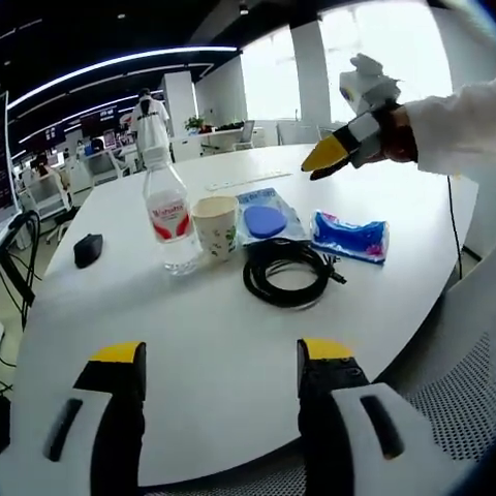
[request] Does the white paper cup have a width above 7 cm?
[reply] No
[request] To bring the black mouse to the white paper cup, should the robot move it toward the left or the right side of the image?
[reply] right
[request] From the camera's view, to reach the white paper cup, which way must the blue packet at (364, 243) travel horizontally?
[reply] left
